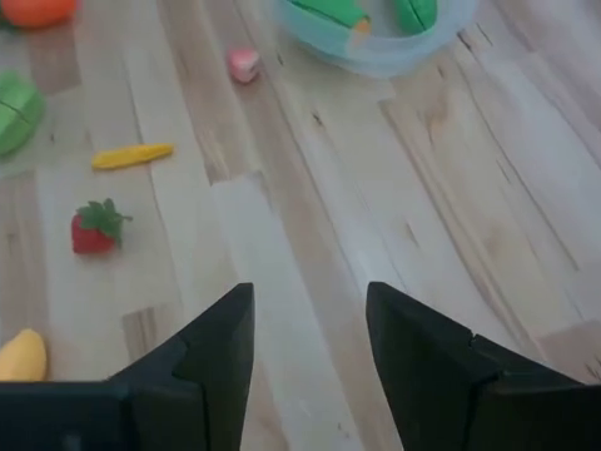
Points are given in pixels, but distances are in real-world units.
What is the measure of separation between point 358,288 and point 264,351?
0.079 m

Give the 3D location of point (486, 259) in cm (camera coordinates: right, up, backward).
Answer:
(13.2, -2.5, -29.9)

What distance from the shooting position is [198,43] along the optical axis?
38.3cm

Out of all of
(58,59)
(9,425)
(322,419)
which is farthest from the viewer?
(58,59)

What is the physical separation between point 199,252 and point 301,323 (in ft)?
0.302

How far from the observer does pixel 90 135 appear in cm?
34.3

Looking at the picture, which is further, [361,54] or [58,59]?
[58,59]

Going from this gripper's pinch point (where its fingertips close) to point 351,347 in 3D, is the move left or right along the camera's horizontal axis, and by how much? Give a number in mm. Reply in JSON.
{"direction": "right", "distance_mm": 31}

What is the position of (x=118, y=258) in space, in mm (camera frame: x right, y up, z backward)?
(-139, -25, -300)

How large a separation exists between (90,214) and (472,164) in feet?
0.957

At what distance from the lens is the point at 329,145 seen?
0.337m

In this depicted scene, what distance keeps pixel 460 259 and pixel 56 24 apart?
440 mm

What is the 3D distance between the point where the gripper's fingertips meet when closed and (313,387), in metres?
0.179

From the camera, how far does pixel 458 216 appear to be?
313 millimetres

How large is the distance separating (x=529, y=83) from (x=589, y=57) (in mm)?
62

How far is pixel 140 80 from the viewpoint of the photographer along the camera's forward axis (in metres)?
0.366

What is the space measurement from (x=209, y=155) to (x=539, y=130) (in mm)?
269

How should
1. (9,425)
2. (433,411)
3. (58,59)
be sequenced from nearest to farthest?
(9,425), (433,411), (58,59)

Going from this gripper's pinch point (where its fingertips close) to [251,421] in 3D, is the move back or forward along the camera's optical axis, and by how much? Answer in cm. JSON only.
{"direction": "forward", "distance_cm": 14.8}

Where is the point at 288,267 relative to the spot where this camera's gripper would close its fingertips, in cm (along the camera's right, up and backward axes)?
(-1.2, -1.2, -18.8)

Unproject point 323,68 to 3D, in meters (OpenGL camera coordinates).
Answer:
(0.020, 0.141, -0.369)

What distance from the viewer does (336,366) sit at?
0.271 metres

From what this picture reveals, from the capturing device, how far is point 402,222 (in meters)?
0.311

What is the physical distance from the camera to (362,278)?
29.4cm

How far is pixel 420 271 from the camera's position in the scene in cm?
29.6

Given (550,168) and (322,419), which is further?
(550,168)

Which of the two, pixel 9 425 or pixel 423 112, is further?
pixel 423 112
